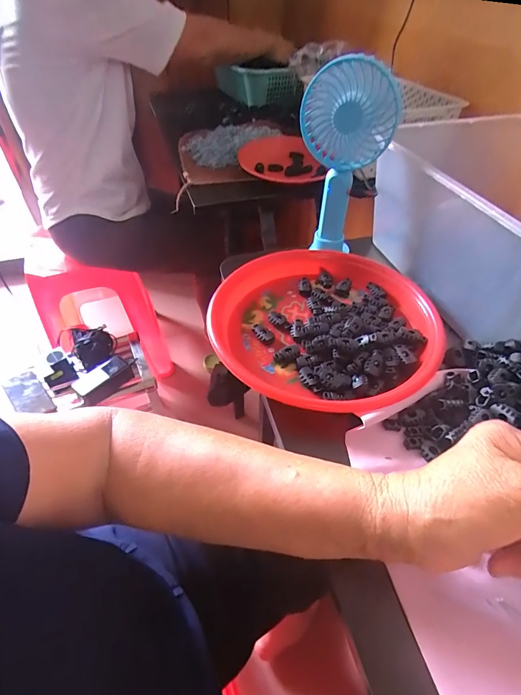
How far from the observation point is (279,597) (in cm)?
47.9

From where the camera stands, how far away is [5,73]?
0.702 meters

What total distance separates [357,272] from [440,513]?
0.325 m

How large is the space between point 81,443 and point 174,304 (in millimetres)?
1456

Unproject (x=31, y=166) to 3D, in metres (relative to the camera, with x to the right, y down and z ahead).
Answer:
(-0.531, -0.418, 0.846)

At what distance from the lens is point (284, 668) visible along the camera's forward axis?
73.6 cm

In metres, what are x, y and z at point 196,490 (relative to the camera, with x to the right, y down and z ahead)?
(-0.044, 0.098, 0.251)

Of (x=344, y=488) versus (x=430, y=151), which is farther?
(x=430, y=151)

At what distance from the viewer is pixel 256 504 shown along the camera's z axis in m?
0.239

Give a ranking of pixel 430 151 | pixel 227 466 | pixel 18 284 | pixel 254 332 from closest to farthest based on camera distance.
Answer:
1. pixel 227 466
2. pixel 254 332
3. pixel 430 151
4. pixel 18 284

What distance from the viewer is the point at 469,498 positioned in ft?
0.631

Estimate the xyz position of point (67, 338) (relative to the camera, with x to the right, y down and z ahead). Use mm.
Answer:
(-522, -25, 991)

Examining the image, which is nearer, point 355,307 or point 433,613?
point 433,613

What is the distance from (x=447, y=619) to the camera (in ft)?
0.753

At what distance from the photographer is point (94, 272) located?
100.7 centimetres

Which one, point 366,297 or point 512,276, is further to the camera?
point 366,297

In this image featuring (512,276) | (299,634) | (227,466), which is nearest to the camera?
(227,466)

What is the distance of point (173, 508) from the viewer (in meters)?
0.258

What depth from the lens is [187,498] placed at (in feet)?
0.827

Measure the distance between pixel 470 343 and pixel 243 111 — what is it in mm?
909

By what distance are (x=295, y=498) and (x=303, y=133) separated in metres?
0.384

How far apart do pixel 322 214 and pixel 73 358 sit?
0.784 meters

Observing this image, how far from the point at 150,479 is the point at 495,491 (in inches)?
8.29
